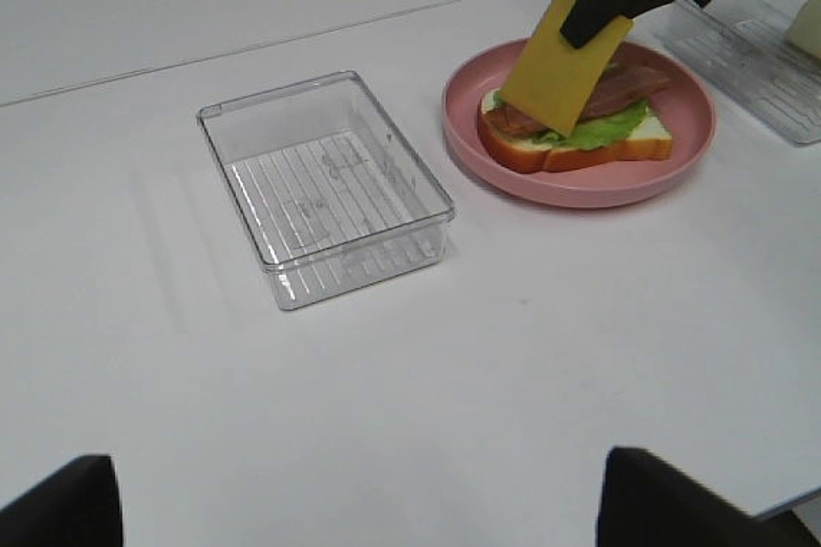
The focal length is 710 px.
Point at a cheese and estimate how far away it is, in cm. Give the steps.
Pixel: (551, 82)
Endpoints: (530, 39), (599, 79)
Apparent span = sqrt((599 - 530)^2 + (79 - 39)^2) = 80 px
Real span ≈ 5.9 cm
Distance = focal length * real span / apparent span = 710 * 5.9 / 80 = 52.4 cm
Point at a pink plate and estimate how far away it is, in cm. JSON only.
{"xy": [685, 107], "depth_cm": 57.0}
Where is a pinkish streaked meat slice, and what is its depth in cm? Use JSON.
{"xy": [624, 85], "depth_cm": 56.4}
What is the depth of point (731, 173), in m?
0.548
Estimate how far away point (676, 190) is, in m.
0.537
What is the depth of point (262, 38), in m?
0.712
